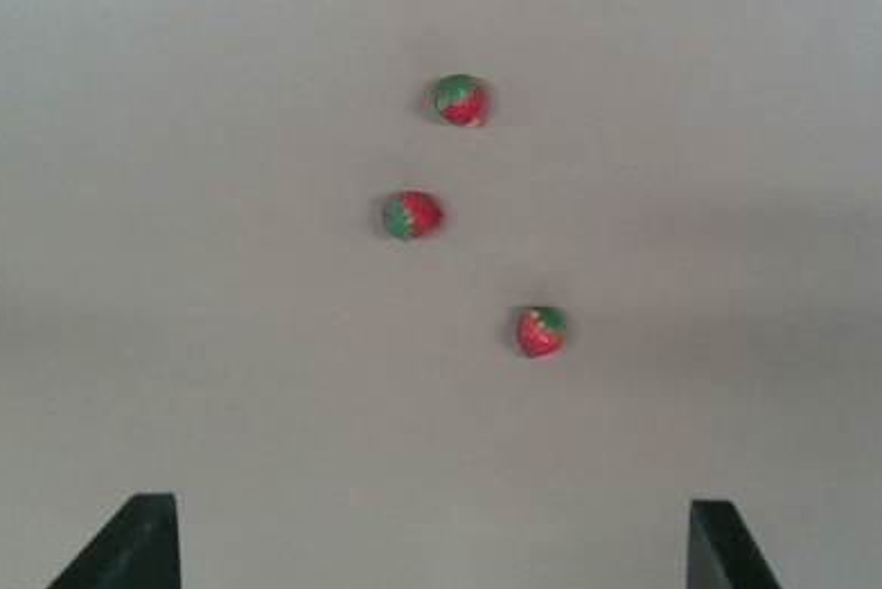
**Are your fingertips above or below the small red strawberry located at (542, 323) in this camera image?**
below

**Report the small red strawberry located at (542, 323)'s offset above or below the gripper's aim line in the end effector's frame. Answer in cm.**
down: 7.1

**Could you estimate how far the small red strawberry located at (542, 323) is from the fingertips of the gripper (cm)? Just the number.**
42.6

